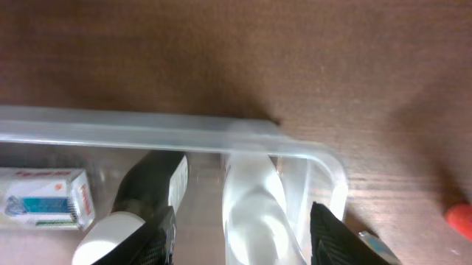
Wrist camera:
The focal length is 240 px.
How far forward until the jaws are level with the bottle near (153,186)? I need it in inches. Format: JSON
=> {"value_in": 1.8}
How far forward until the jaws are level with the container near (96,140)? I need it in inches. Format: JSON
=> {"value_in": 1.1}
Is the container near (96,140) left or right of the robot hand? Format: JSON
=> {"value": "left"}
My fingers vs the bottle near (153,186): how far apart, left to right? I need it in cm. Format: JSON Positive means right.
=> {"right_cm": -4.9}
